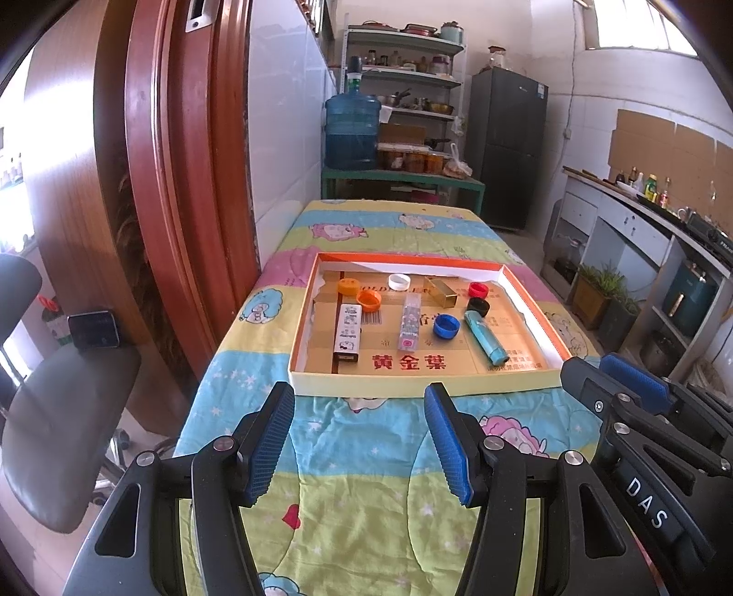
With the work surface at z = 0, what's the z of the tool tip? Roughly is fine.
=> 0.11 m
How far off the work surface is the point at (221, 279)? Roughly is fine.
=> 0.03 m
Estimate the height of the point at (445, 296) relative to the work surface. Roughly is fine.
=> 0.02 m
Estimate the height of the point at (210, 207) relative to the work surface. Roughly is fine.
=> 0.13 m
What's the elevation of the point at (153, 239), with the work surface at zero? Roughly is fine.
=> 0.10 m
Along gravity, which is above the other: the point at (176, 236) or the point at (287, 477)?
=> The point at (176, 236)
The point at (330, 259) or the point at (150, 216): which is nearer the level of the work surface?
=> The point at (330, 259)
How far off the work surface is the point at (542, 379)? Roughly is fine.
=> 0.02 m
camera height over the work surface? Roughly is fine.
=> 0.21 m
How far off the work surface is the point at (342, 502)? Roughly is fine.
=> 0.00 m
